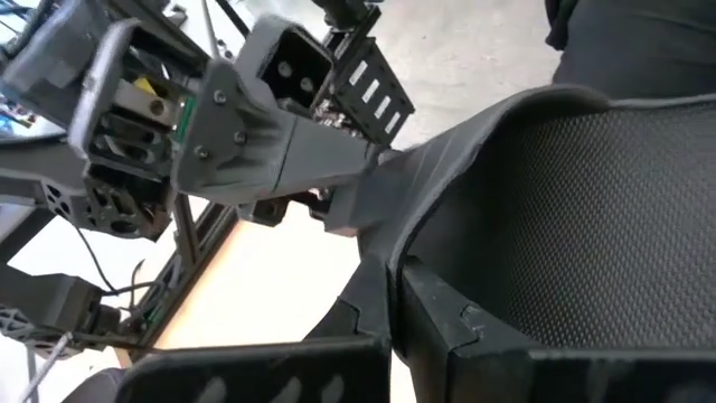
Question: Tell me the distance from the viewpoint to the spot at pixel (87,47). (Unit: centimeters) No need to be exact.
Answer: ~18 cm

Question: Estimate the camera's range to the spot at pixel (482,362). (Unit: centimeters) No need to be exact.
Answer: ~5 cm

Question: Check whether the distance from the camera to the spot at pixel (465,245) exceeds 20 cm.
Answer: No

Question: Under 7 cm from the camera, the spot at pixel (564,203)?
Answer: No

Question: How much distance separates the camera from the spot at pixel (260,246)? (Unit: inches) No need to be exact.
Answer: ~20 in

